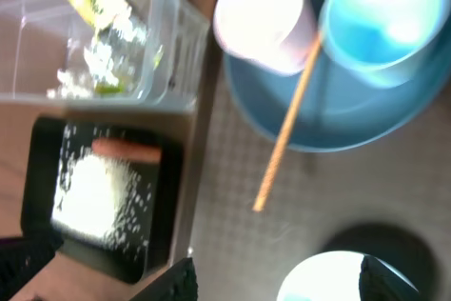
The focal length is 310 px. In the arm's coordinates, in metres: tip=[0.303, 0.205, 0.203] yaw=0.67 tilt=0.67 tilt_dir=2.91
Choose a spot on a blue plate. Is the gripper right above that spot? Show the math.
Blue plate: at (351, 113)
Where the gripper would land: (372, 225)
Error right in the image ≈ -0.015 m
Error up in the image ≈ 0.103 m
Image right, in the arm's axes = (cos(yaw), sin(yaw)) = (cos(0.67), sin(0.67)) = (0.784, 0.621)
Image up, in the arm's axes = (-sin(yaw), cos(yaw)) = (-0.621, 0.784)
Move = error right * image right + error up * image up = -0.015 * (0.784, 0.621) + 0.103 * (-0.621, 0.784) = (-0.076, 0.071) m
Target = tip + move = (0.303, 0.205) + (-0.076, 0.071) = (0.227, 0.276) m
Distance to move = sqrt((-0.076)^2 + 0.071^2) = 0.104 m
Lined up (within 0.02 m)? 0.104 >= 0.02, so no
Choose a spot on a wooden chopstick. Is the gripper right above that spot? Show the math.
Wooden chopstick: at (304, 79)
Where the gripper would land: (372, 225)
Error right in the image ≈ -0.049 m
Error up in the image ≈ 0.128 m
Image right, in the arm's axes = (cos(yaw), sin(yaw)) = (cos(0.67), sin(0.67)) = (0.784, 0.621)
Image up, in the arm's axes = (-sin(yaw), cos(yaw)) = (-0.621, 0.784)
Move = error right * image right + error up * image up = -0.049 * (0.784, 0.621) + 0.128 * (-0.621, 0.784) = (-0.118, 0.070) m
Target = tip + move = (0.303, 0.205) + (-0.118, 0.070) = (0.185, 0.275) m
Distance to move = sqrt((-0.118)^2 + 0.070^2) = 0.137 m
Lined up (within 0.02 m)? 0.137 >= 0.02, so no
